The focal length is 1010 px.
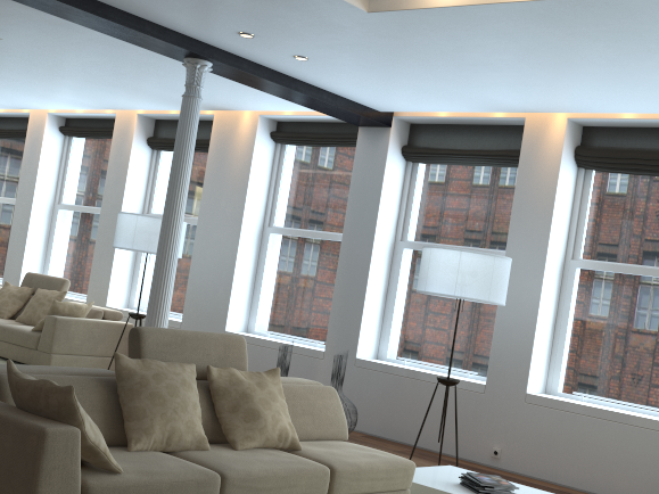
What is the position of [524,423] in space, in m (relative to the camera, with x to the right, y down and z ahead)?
(1.62, 1.47, 8.33)

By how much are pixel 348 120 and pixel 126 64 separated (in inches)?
82.8

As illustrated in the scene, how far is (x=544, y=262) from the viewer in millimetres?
8403

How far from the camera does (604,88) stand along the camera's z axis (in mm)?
7194

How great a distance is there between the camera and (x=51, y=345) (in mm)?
10164

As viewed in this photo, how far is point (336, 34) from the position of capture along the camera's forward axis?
22.6 feet

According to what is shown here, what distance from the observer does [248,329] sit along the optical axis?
431 inches

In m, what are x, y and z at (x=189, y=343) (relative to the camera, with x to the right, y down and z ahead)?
(-0.74, 0.51, 5.35)

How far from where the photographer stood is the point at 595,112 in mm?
8022

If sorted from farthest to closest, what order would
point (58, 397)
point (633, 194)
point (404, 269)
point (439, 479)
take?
point (404, 269) > point (633, 194) > point (439, 479) > point (58, 397)

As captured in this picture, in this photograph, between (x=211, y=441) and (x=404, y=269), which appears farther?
(x=404, y=269)

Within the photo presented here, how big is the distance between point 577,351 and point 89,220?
697cm

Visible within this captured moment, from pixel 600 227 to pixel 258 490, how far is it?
477 cm

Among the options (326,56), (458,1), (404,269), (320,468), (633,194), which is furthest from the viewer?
(404,269)

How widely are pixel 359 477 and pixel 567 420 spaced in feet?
10.7

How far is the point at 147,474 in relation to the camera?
432cm

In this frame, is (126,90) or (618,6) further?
(126,90)

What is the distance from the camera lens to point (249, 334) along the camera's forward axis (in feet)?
35.4

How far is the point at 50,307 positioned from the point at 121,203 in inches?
84.8

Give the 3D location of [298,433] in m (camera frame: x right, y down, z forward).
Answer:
(-0.18, 1.07, 5.77)

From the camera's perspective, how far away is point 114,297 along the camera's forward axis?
1210 centimetres

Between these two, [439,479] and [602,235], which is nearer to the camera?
[439,479]

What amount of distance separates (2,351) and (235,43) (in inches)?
191
